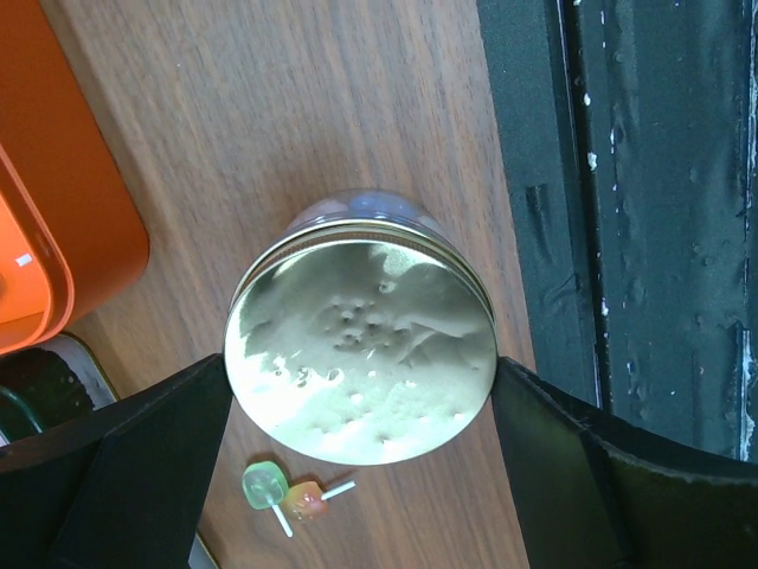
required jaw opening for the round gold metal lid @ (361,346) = 7.6 centimetres
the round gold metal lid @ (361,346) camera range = 12.8 centimetres
